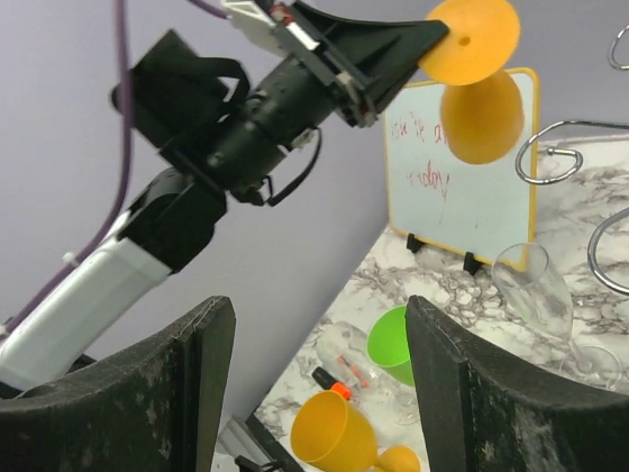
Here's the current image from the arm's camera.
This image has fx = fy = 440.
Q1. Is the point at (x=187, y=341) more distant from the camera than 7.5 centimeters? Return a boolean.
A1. true

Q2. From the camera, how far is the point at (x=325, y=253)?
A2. Maybe 37.4 inches.

